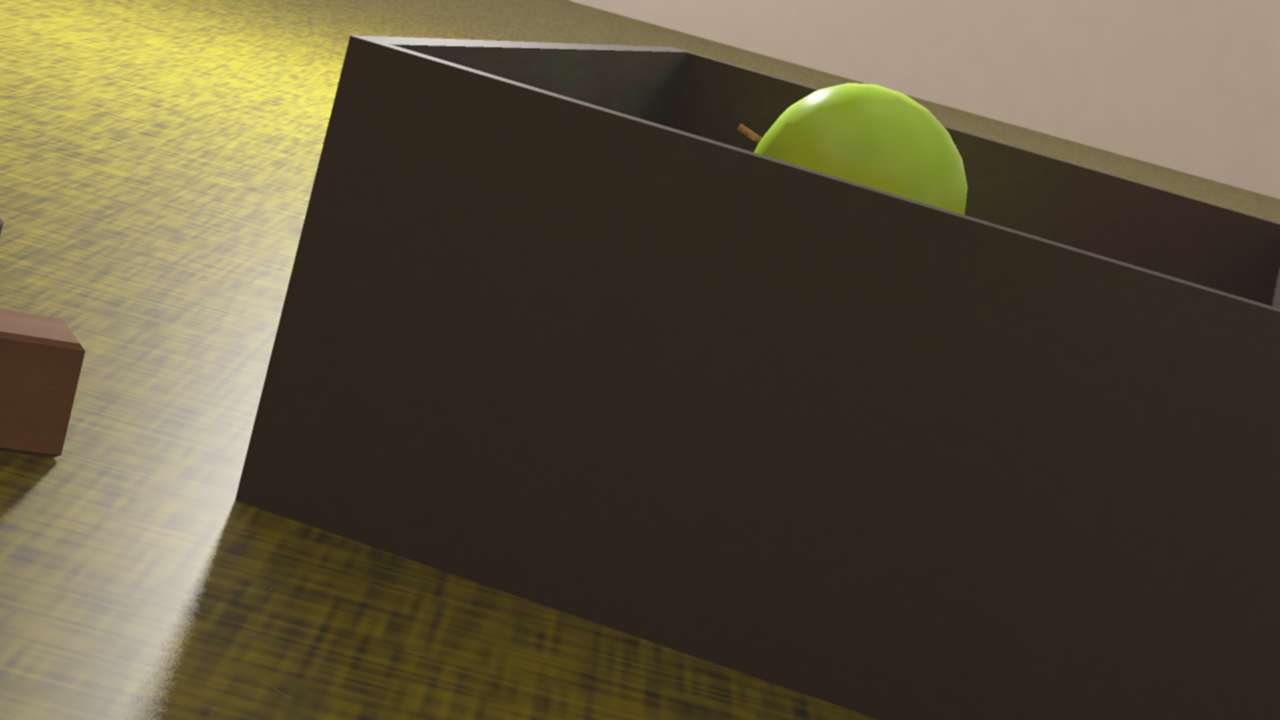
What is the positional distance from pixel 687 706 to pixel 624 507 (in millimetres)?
57

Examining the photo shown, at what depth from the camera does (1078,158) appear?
11.246ft

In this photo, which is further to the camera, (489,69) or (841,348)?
(489,69)

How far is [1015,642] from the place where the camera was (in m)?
0.517

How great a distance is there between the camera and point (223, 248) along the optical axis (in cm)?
86.9

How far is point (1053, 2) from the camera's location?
12.914 ft

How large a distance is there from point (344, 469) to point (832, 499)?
0.399ft

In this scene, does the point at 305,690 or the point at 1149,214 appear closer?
the point at 305,690

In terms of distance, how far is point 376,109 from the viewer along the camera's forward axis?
0.535 metres

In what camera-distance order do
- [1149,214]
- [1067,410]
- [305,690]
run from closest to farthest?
1. [305,690]
2. [1067,410]
3. [1149,214]

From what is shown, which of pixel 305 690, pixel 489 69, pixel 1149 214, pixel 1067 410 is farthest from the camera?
pixel 1149 214

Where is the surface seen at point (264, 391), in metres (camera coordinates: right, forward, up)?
(-0.093, 0.551, -0.008)

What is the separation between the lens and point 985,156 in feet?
2.860

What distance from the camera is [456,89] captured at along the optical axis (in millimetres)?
530

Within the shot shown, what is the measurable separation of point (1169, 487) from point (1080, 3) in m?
3.557

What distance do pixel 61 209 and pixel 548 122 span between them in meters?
0.387

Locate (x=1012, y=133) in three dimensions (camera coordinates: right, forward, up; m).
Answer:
(0.612, 3.638, 0.372)

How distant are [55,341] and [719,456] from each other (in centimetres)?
16.5

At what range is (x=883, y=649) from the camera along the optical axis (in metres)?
0.524

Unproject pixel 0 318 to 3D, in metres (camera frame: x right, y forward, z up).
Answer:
(-0.158, 0.546, 0.010)

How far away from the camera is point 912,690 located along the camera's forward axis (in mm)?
524

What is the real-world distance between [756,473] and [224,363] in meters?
0.229

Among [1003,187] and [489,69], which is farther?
[1003,187]
